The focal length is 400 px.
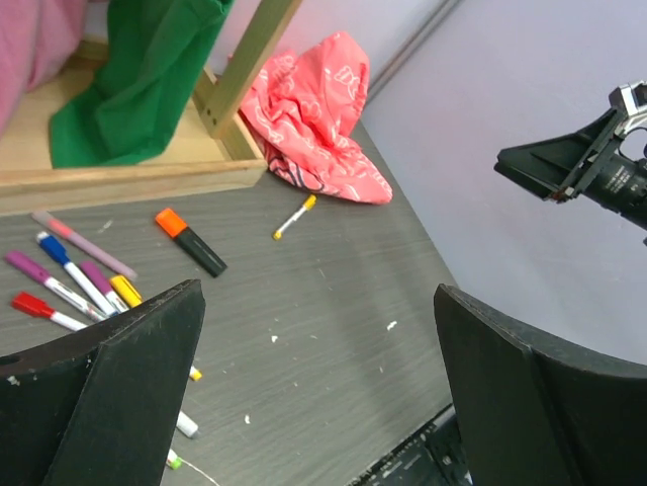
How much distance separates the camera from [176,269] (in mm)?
476

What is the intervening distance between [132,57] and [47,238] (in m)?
0.225

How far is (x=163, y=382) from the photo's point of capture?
110 millimetres

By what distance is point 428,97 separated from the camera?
3.076ft

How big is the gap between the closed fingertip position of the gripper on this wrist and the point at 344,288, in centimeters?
49.6

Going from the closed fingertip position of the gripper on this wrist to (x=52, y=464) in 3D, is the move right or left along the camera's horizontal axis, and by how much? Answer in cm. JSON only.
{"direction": "left", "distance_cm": 4.6}

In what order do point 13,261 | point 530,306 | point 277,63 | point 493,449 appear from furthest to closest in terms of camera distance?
point 530,306, point 277,63, point 13,261, point 493,449

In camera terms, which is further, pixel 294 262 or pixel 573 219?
pixel 573 219

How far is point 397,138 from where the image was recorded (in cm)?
100.1

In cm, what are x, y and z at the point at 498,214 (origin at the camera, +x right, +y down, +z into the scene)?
(37.8, -6.5, 85.0)

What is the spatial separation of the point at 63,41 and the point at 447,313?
523 mm

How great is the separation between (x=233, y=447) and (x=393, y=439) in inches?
9.39

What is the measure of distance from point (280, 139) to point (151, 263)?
29.7 centimetres

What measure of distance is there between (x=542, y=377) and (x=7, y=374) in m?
0.093

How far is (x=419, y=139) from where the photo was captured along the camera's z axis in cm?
96.2

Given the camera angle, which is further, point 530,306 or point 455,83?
point 455,83

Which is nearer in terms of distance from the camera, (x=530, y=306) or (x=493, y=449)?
(x=493, y=449)

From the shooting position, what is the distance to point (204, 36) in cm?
35.9

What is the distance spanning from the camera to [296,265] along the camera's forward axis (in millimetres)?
602

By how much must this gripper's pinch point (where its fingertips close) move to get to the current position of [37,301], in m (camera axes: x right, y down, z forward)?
(-0.261, 0.036, 0.211)

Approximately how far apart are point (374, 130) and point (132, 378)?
1.026 metres

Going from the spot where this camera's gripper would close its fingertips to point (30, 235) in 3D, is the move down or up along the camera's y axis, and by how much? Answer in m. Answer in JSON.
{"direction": "up", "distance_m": 0.026}

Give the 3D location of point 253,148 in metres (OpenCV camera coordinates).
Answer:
(-0.107, -0.146, 0.601)

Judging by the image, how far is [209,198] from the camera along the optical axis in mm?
567

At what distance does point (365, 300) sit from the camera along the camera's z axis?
65.8 centimetres

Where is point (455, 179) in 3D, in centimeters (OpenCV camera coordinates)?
(30.3, -14.8, 90.9)

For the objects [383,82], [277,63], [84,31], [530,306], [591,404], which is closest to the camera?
[591,404]
